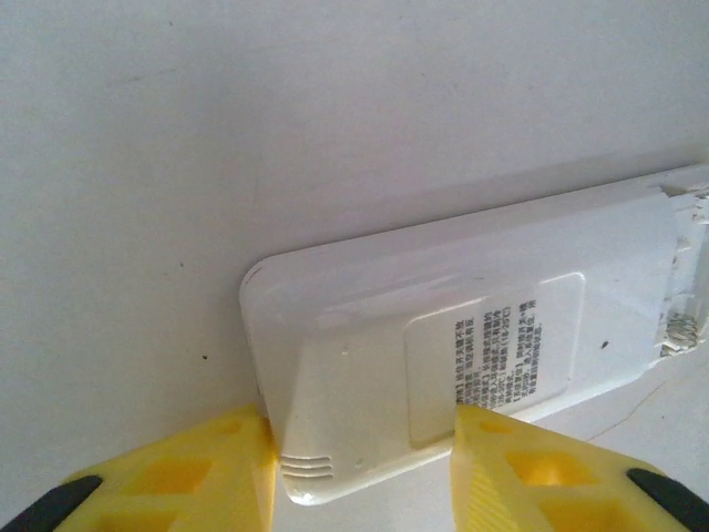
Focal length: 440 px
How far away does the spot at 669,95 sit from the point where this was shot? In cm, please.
around 10.3 centimetres

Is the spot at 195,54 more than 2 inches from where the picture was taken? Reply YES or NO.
YES

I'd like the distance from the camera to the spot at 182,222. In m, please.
around 0.074 metres

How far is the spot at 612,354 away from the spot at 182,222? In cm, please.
around 9.7 centimetres

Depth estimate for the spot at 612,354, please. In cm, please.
around 10.1 centimetres

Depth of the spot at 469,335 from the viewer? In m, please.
around 0.082 metres

